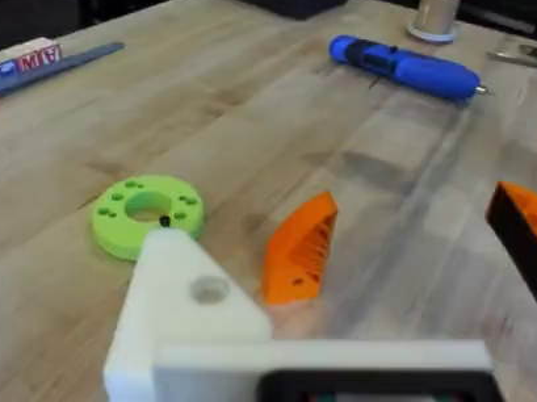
Q1. Length of the blue screwdriver (longest side)?
1. 22.0 centimeters
2. 5.7 centimeters
3. 14.0 centimeters
4. 8.9 centimeters
A1. 1

Q2. Would a 7 centimeters slot accommodate the small ribbed wedge widthwise?
1. Yes
2. No
A2. 1

Q3. how wide is the blue screwdriver, more than 3 centimeters?
1. No
2. Yes
A3. 2

Q4. what depth is the small ribbed wedge at
1. 31.6 centimeters
2. 144.4 centimeters
3. 67.5 centimeters
4. 14.8 centimeters
A4. 1

Q5. Which is farther out, the blue screwdriver or the bare white holder?
1. the bare white holder
2. the blue screwdriver
A5. 2

